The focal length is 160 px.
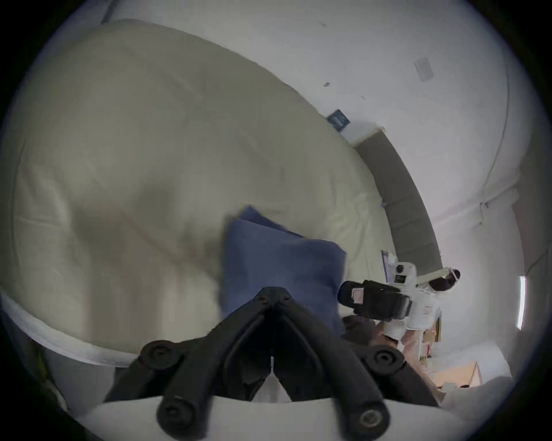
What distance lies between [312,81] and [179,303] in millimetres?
1233

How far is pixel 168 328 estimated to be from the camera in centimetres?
11.2

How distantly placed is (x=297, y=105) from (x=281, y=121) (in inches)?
12.89

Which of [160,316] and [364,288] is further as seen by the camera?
[364,288]

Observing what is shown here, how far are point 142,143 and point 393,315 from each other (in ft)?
1.22

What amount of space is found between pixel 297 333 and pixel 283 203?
247mm

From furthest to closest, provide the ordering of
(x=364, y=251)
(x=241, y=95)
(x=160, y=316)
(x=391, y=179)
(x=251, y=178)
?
(x=391, y=179) > (x=364, y=251) > (x=241, y=95) > (x=251, y=178) > (x=160, y=316)

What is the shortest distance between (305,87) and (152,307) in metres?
1.24

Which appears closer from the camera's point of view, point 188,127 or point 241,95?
point 188,127

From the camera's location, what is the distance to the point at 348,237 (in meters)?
0.46

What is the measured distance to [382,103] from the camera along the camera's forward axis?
2.856 ft

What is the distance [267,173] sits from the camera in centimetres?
29.1

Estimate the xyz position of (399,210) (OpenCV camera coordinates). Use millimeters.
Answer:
(779, -67, 840)

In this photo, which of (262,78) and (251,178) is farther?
(262,78)

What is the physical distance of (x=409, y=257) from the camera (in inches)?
28.93

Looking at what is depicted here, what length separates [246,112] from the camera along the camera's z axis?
32.1 cm

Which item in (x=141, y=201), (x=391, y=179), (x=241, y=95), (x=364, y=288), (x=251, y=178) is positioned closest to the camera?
(x=141, y=201)

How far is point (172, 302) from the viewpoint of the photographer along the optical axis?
126 mm

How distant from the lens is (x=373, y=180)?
3.277 feet

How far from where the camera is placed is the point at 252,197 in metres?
0.25

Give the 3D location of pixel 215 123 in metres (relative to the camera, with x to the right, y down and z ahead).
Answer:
(-0.108, -0.173, 0.243)

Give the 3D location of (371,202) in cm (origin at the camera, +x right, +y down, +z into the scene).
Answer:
(49.8, -9.8, 76.2)
